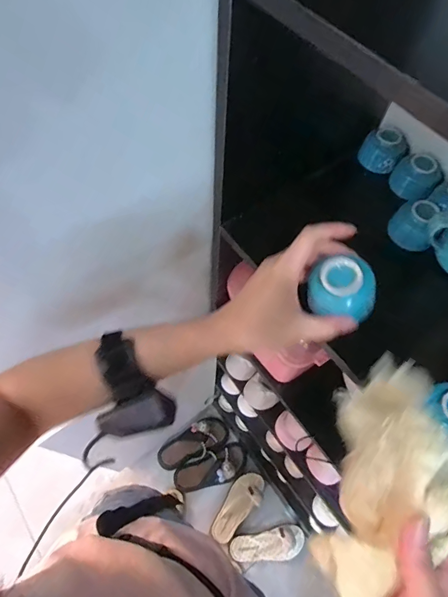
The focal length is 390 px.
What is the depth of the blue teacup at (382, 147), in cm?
57.8
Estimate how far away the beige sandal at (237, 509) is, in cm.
133.5
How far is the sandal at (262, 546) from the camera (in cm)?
129.5
